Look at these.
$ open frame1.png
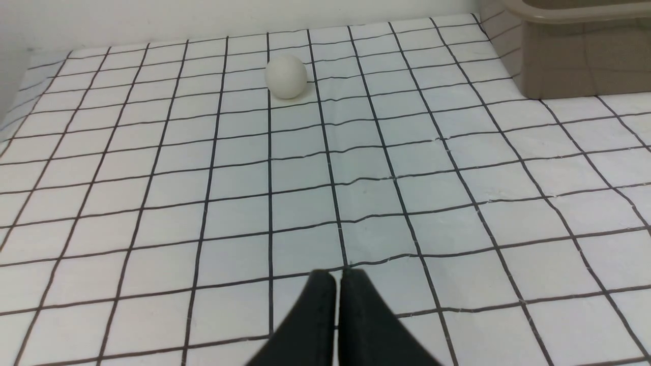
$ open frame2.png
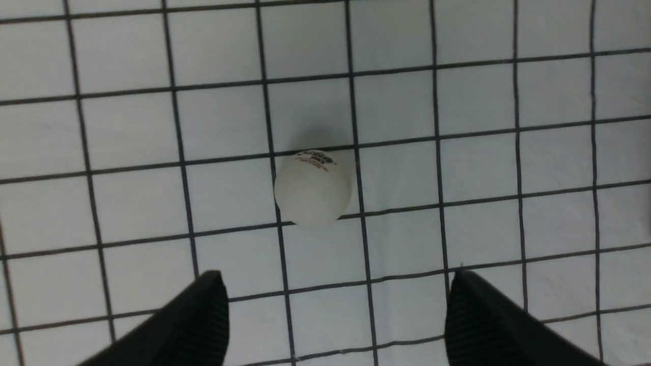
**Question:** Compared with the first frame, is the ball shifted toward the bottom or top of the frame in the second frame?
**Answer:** Bottom.

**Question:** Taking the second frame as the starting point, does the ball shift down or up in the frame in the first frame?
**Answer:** Up.

